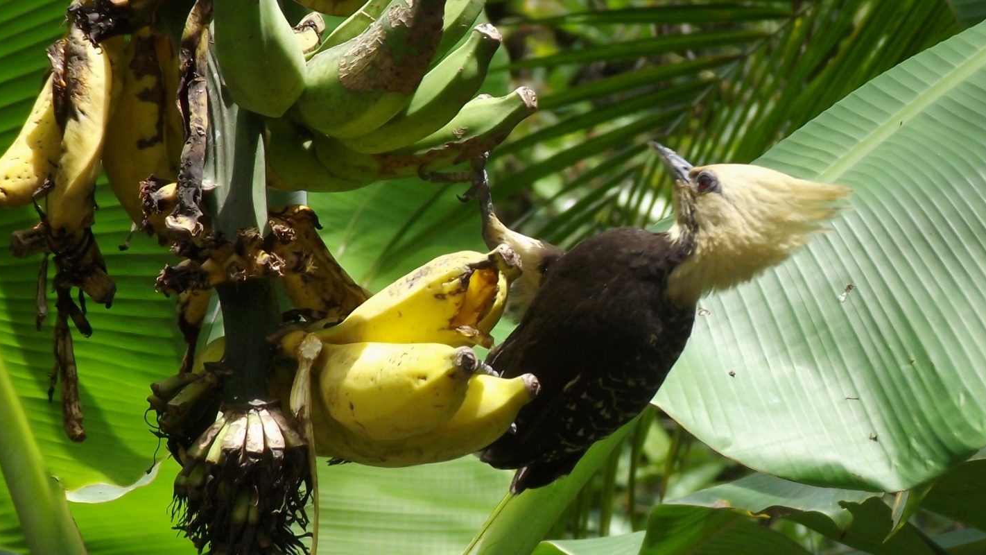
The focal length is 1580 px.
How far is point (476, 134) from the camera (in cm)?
87.5
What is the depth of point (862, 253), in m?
1.10
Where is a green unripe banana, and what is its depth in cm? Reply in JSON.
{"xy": [435, 146], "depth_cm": 89.1}
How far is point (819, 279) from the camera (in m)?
1.10
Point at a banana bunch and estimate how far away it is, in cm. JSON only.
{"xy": [408, 366], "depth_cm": 77.7}
